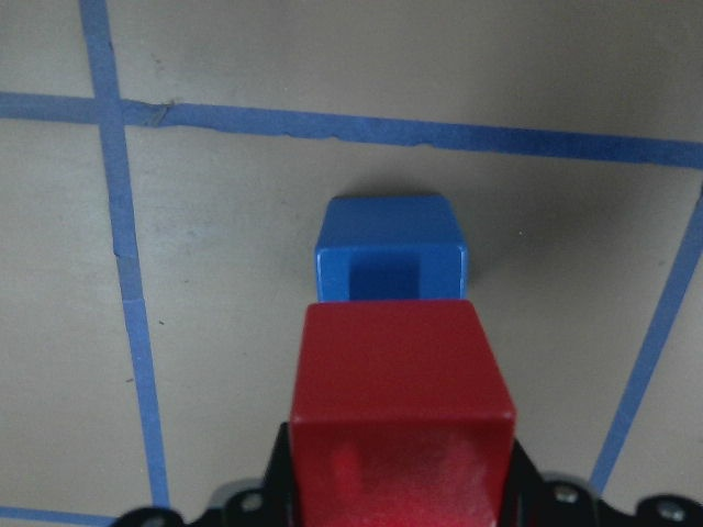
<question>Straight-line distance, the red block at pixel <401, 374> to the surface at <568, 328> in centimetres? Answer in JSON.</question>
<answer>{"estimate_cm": 14.1}</answer>
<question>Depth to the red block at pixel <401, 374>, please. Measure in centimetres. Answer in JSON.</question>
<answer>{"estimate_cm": 12.1}</answer>
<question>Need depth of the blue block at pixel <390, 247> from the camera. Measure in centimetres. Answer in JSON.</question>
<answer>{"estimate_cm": 16.4}</answer>
